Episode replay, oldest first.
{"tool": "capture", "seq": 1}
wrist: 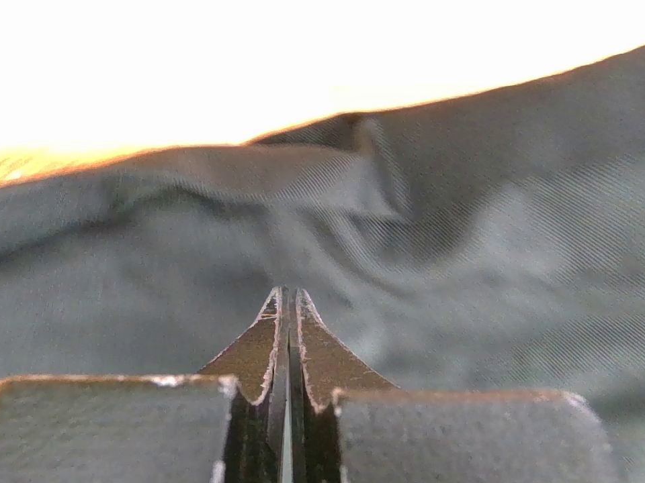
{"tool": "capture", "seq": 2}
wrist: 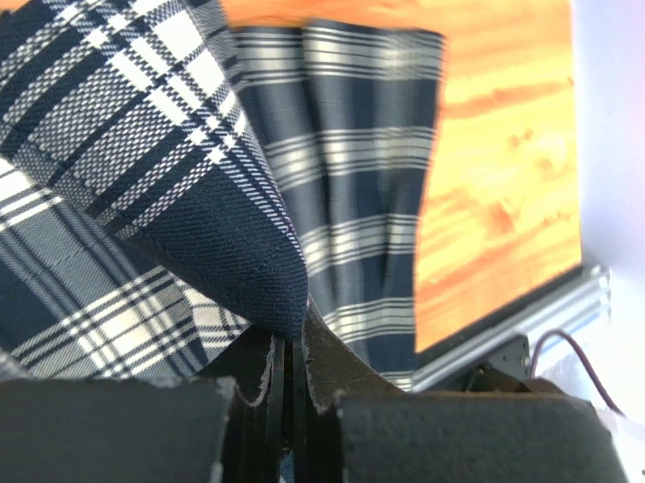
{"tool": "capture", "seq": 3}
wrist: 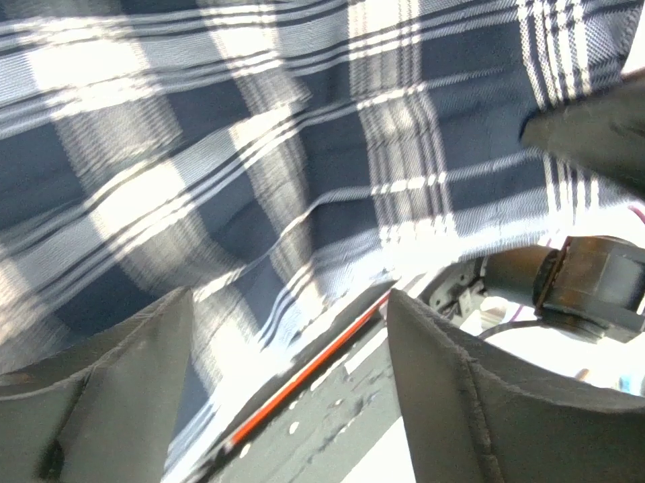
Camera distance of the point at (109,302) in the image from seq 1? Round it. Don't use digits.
Sixteen centimetres.

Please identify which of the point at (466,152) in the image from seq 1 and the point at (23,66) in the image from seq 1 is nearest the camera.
The point at (23,66) in the image from seq 1.

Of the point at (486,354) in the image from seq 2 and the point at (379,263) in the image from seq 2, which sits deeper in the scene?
The point at (486,354) in the image from seq 2.

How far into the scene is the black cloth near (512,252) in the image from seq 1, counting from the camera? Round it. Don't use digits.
Eighteen centimetres.

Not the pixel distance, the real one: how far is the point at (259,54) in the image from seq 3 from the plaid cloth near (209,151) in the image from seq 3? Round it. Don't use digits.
Six centimetres.

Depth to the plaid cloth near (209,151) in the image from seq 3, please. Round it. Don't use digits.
Twenty-two centimetres.

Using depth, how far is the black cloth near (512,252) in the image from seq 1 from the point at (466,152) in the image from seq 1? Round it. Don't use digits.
Four centimetres.

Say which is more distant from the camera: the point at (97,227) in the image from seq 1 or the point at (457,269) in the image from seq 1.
The point at (457,269) in the image from seq 1.

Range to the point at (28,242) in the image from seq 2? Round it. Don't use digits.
Twenty-eight centimetres.

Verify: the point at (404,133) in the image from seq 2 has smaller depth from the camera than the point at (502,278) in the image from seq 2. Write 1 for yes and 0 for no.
1

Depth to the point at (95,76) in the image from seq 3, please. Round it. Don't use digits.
Seventeen centimetres.

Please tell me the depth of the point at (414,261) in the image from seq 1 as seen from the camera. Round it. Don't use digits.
Eighteen centimetres.

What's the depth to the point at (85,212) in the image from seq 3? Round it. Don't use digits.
Eighteen centimetres.

